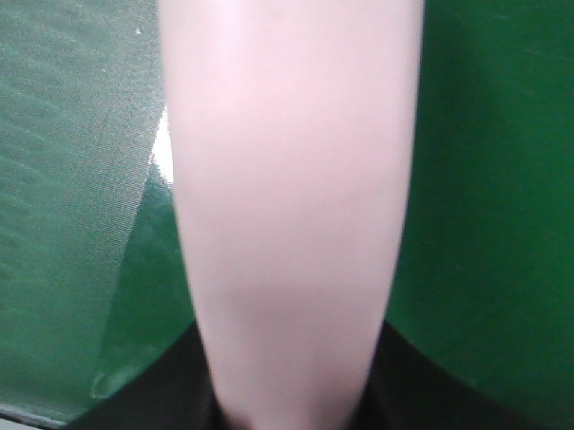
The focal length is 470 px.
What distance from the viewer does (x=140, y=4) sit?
26.8 centimetres

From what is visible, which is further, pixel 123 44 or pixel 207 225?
pixel 123 44

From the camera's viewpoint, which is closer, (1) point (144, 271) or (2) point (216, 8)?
(2) point (216, 8)

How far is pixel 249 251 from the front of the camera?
0.239 feet

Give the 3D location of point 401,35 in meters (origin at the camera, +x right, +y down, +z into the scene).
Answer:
(0.017, -0.026, 0.068)

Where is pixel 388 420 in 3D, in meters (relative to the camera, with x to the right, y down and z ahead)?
(0.015, 0.029, 0.069)

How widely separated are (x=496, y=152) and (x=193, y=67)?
238 mm

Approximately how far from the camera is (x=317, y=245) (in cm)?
7.3

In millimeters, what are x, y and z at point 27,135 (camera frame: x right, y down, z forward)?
(-151, -47, 272)

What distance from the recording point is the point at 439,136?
0.27 meters

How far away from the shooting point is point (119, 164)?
0.27 metres

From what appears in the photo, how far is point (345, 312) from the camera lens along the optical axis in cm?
7.6

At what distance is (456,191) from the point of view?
10.48 inches

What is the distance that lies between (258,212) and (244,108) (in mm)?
16

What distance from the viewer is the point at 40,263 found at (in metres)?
0.27

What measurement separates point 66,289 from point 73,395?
62mm

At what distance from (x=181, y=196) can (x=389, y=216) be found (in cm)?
3.5

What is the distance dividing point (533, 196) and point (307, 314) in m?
0.23

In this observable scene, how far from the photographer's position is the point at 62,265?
27.4 centimetres

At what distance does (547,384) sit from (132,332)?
0.24 meters
